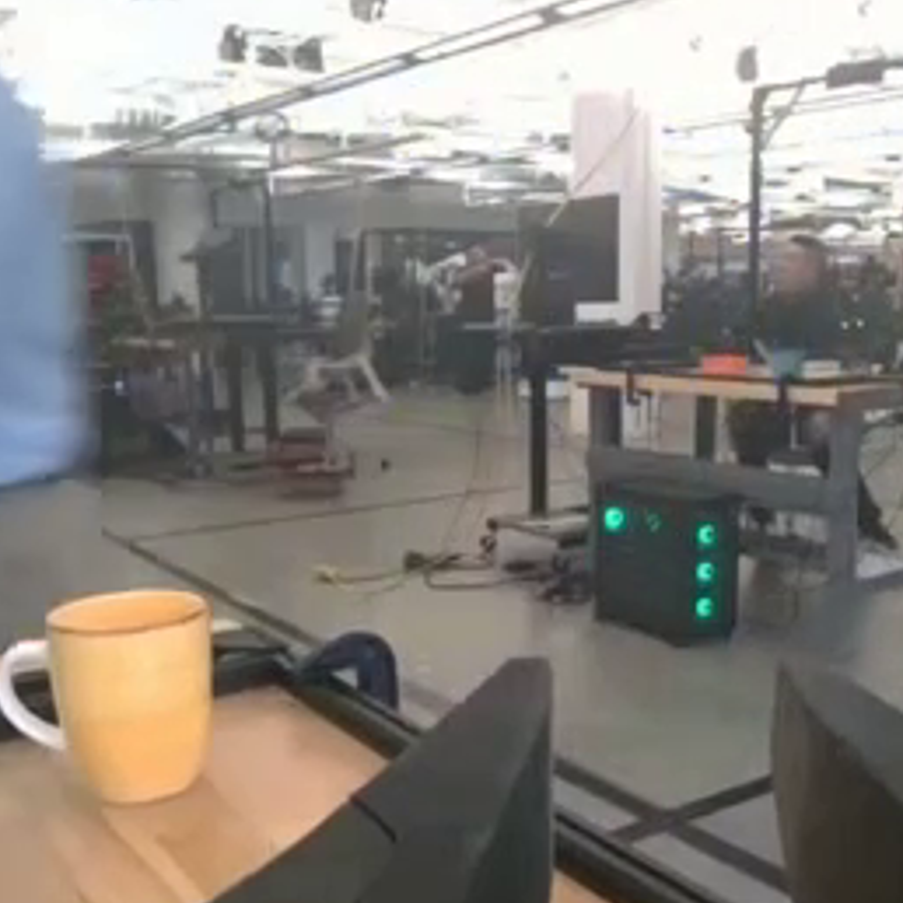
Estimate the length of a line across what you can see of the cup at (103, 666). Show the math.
Actual span ≈ 11.0 cm
Edge pixels: (103, 596), (103, 796)
Span in the image = 796 - 596 = 200 px
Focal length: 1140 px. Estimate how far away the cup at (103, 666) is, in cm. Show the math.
Depth = focal length × actual span / span in the image = 1140 × 11.0 / 200 = 62.7 cm
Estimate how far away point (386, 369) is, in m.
5.430
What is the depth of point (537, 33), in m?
5.095
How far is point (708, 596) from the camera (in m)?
3.677
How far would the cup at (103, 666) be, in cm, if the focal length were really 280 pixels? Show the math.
Depth = focal length × actual span / span in the image = 280 × 11.0 / 200 = 15.4 cm
